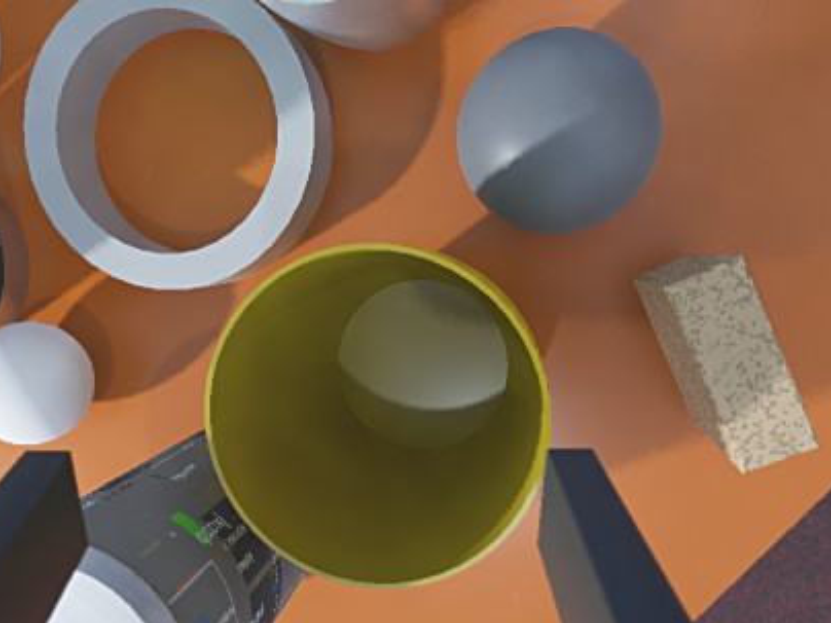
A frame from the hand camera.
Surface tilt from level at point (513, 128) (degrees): 25
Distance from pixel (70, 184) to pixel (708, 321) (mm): 202
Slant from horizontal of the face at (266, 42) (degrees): 0
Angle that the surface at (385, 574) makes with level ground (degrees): 88
